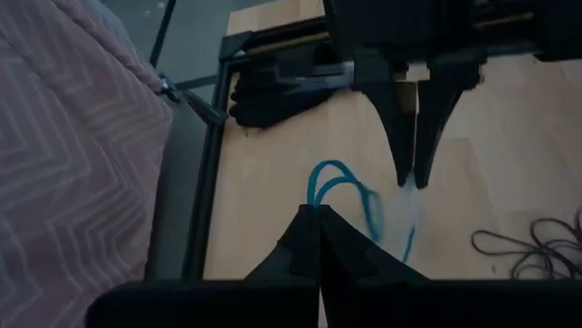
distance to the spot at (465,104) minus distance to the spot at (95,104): -22.1 inches
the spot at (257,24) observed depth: 22.7 inches
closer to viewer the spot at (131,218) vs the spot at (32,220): the spot at (32,220)
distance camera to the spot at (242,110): 18.1 inches
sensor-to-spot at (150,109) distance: 44.8 inches
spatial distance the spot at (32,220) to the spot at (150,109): 21.7 inches
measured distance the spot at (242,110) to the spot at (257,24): 8.9 inches
